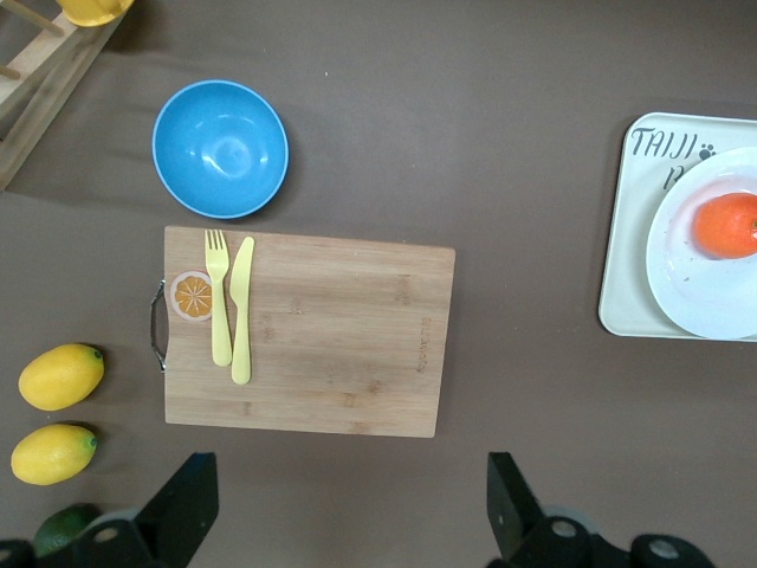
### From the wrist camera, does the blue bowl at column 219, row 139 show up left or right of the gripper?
I'm going with left.

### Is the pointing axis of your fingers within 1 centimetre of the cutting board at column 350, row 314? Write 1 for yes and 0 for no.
0

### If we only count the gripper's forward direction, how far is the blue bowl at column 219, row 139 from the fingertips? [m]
Approx. 0.347 metres.

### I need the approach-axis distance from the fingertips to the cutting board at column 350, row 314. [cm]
Looks like 37.7 centimetres.

